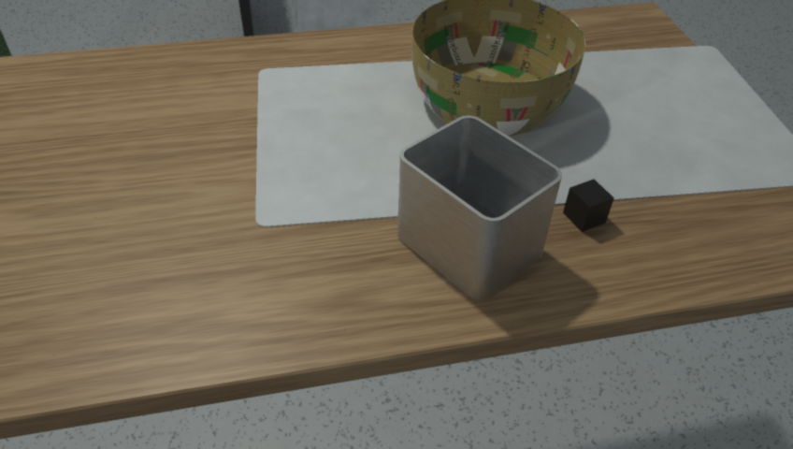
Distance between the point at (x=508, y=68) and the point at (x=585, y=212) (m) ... 0.30
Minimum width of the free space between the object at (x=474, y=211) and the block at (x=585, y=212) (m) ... 0.05
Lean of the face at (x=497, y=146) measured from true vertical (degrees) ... 0
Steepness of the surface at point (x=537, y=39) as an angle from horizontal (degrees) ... 78
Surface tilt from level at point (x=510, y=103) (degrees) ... 85
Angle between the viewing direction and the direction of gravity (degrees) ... 45
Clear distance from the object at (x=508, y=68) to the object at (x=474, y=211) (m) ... 0.08
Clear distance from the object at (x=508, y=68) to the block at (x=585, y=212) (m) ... 0.11
